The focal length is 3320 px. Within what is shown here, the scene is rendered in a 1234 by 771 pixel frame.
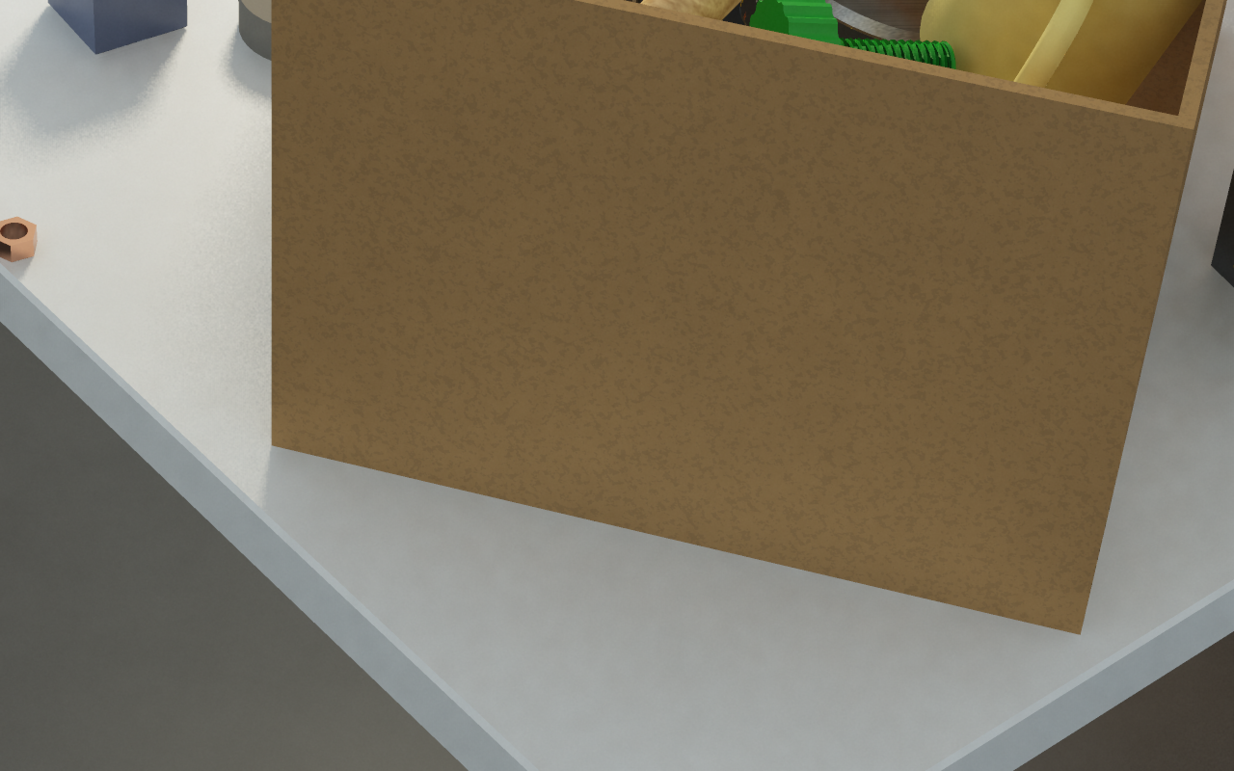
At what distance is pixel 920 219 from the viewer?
107.0 cm

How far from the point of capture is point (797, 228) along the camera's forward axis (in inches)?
42.75

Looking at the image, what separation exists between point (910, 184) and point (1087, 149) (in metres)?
0.060

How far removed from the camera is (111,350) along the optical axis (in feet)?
4.086

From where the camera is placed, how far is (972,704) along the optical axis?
113.6cm

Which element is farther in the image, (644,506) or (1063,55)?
(644,506)

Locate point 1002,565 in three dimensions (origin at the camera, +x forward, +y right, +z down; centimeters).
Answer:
(115.4, 13.4, 6.3)

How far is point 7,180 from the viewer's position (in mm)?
1319

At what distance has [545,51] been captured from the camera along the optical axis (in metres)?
1.068

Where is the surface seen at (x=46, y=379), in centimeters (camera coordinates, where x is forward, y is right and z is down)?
(216.2, -37.2, -0.4)

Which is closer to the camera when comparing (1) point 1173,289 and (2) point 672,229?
(2) point 672,229

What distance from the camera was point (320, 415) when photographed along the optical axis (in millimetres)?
1195

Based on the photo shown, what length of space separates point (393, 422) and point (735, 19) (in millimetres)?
243

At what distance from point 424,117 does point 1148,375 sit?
33.3cm

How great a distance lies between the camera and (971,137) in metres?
1.045

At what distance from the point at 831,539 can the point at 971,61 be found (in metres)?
0.174

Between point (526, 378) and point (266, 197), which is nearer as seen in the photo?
point (526, 378)
